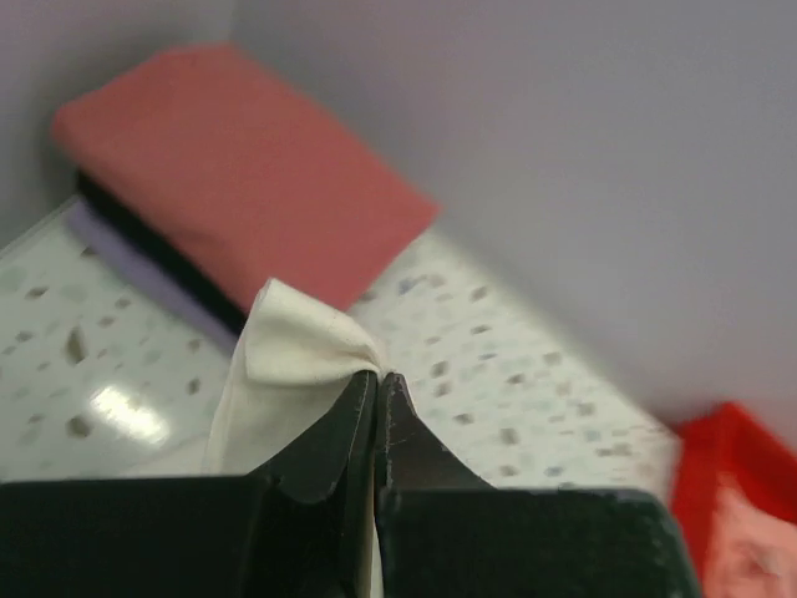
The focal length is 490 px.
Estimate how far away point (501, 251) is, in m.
0.61
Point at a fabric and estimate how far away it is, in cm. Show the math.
Position in the image: (247, 177)
Endpoints: (129, 72), (368, 284)
Size in pixels = √((368 - 129)² + (284 - 72)²) = 319 px
Real size ≈ 26.6 cm
Depth = focal length · real size / size in pixels = 490 · 26.6 / 319 = 40.9 cm
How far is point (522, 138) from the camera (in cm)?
48.4
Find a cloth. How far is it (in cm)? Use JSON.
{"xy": [115, 214], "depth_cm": 41.7}
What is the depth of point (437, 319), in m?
0.57
